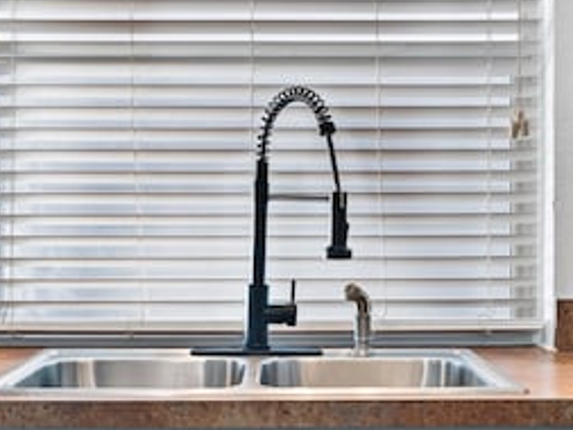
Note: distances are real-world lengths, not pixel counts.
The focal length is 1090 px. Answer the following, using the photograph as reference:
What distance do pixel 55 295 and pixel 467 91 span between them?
40.8 inches

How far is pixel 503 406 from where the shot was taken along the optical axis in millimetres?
1790

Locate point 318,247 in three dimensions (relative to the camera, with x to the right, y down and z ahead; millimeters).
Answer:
(72, 74, 2462)

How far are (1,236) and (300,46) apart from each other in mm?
795

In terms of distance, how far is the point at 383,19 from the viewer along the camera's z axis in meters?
2.45

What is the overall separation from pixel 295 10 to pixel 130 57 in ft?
1.27

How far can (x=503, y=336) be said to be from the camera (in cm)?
247

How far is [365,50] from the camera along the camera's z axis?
2465 millimetres

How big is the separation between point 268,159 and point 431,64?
434 mm

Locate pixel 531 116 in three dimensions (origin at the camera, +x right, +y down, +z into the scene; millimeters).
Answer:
(557, -224, 2481)

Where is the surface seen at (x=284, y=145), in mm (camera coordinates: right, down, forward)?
(-5, -155, 2447)

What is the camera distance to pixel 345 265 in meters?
2.47

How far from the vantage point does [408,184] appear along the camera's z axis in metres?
2.47

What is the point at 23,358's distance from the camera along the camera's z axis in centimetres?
230

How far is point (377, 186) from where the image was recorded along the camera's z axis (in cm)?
247

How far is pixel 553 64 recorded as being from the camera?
2.44 meters

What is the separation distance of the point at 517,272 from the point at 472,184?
23 centimetres

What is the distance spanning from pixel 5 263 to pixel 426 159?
970mm
